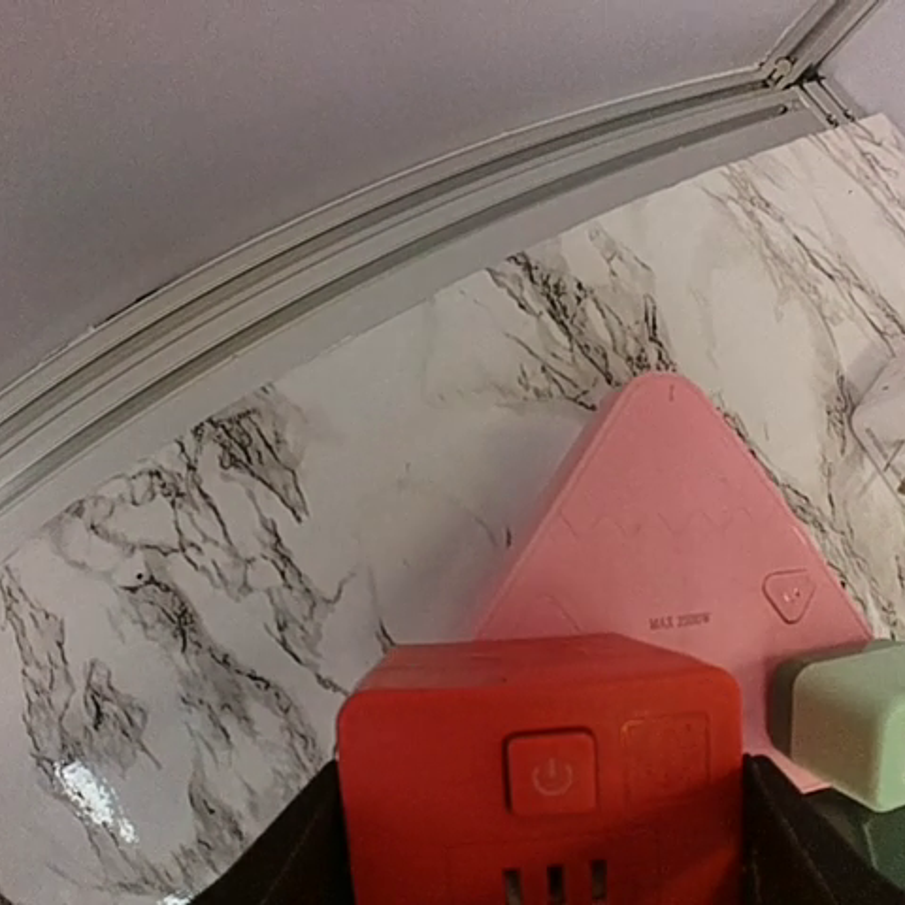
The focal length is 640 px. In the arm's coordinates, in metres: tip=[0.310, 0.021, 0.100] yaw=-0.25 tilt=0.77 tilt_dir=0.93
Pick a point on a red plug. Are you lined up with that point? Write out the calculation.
Red plug: at (542, 755)
Going straight down, the gripper lands at: (550, 796)
Offset right in the picture ≈ -0.007 m
Offset up in the picture ≈ 0.011 m
Picture right, in the arm's axes = (cos(yaw), sin(yaw)) = (cos(-0.25), sin(-0.25)) = (0.969, -0.247)
Picture up, in the arm's axes = (-sin(yaw), cos(yaw)) = (0.247, 0.969)
Move = offset right * picture right + offset up * picture up = -0.007 * (0.969, -0.247) + 0.011 * (0.247, 0.969) = (-0.004, 0.012) m
Target = tip + move = (0.310, 0.021) + (-0.004, 0.012) = (0.306, 0.033) m
Length of the move = sqrt((-0.004)^2 + 0.012^2) = 0.013 m
Lined up (within 0.02 m)? 0.013 < 0.02, so yes
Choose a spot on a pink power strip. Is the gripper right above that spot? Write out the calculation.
Pink power strip: at (664, 519)
Going straight down, the gripper lands at: (550, 796)
Offset right in the picture ≈ 0.040 m
Offset up in the picture ≈ 0.054 m
Picture right, in the arm's axes = (cos(yaw), sin(yaw)) = (cos(-0.25), sin(-0.25)) = (0.969, -0.247)
Picture up, in the arm's axes = (-sin(yaw), cos(yaw)) = (0.247, 0.969)
Move = offset right * picture right + offset up * picture up = 0.040 * (0.969, -0.247) + 0.054 * (0.247, 0.969) = (0.052, 0.042) m
Target = tip + move = (0.310, 0.021) + (0.052, 0.042) = (0.362, 0.063) m
Length of the move = sqrt(0.052^2 + 0.042^2) = 0.067 m
Lined up (within 0.02 m)? 0.067 >= 0.02, so no
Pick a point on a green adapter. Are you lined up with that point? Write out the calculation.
Green adapter: at (890, 726)
Going straight down, the gripper lands at: (550, 796)
Offset right in the picture ≈ 0.067 m
Offset up in the picture ≈ 0.005 m
Picture right, in the arm's axes = (cos(yaw), sin(yaw)) = (cos(-0.25), sin(-0.25)) = (0.969, -0.247)
Picture up, in the arm's axes = (-sin(yaw), cos(yaw)) = (0.247, 0.969)
Move = offset right * picture right + offset up * picture up = 0.067 * (0.969, -0.247) + 0.005 * (0.247, 0.969) = (0.066, -0.012) m
Target = tip + move = (0.310, 0.021) + (0.066, -0.012) = (0.376, 0.009) m
Length of the move = sqrt(0.066^2 + (-0.012)^2) = 0.067 m
Lined up (within 0.02 m)? 0.067 >= 0.02, so no
